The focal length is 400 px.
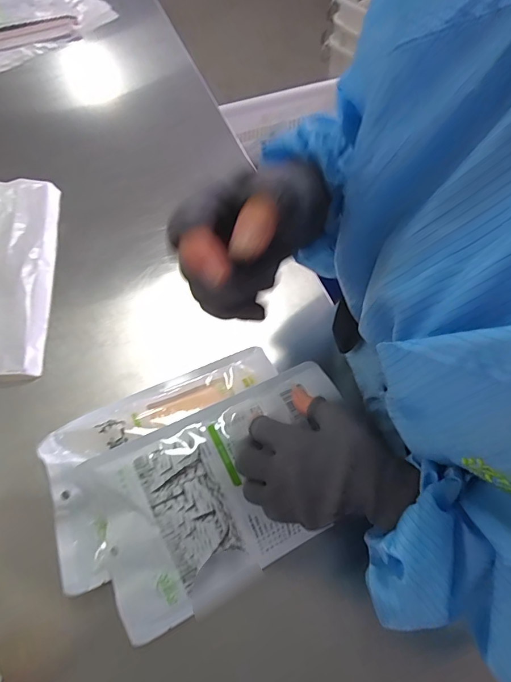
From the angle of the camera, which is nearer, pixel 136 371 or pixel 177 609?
pixel 177 609

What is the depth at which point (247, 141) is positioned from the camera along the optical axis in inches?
46.78

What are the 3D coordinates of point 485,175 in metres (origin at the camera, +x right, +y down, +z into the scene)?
(0.115, -0.083, 0.201)

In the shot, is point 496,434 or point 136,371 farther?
point 136,371

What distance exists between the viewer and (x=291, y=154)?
0.902 feet

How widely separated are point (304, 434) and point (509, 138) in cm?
23.6

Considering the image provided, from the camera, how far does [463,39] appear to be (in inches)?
7.47

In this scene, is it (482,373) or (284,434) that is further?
(284,434)

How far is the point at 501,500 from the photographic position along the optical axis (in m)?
0.26

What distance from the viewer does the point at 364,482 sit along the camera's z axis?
0.31 meters

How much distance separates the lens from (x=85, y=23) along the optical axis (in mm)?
815

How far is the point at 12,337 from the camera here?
0.46 m

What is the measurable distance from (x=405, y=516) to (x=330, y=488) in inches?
2.21

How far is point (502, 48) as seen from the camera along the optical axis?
0.588ft

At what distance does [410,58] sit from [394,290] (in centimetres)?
12.4

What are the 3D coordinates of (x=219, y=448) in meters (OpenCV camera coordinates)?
(-0.033, 0.097, 0.367)

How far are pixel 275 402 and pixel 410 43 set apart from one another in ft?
0.96

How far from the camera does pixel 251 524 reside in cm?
35.8

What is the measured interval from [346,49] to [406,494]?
201.8 centimetres

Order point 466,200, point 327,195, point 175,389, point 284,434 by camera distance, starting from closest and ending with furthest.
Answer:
point 466,200 < point 327,195 < point 284,434 < point 175,389

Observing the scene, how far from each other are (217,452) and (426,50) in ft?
1.04

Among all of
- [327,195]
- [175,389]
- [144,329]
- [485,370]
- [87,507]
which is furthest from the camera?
[144,329]

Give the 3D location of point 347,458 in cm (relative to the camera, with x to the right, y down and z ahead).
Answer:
(7.1, 9.1, 31.1)
